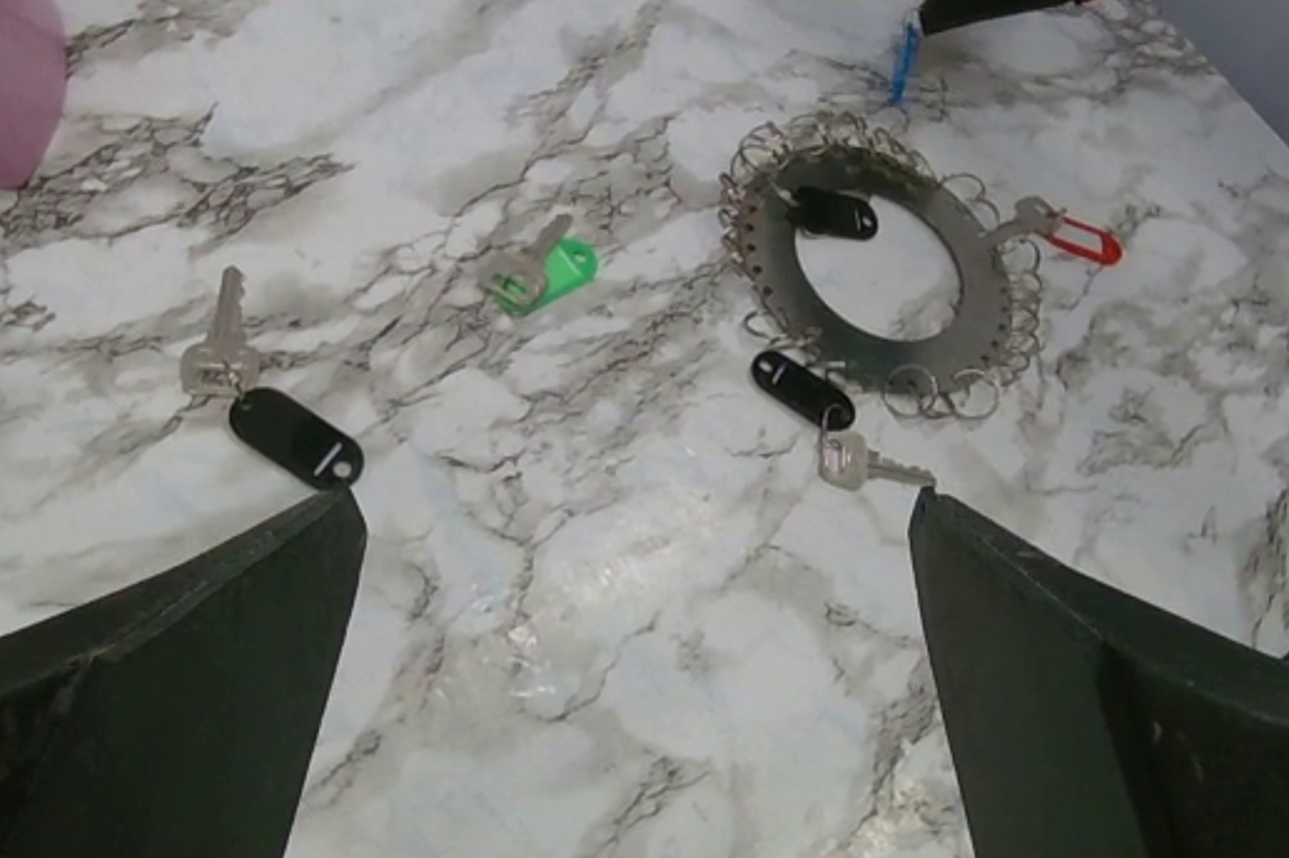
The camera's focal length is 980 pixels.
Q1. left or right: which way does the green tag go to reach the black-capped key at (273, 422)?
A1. left

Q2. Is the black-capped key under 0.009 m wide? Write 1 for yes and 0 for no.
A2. 0

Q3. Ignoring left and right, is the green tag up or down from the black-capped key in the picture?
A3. up

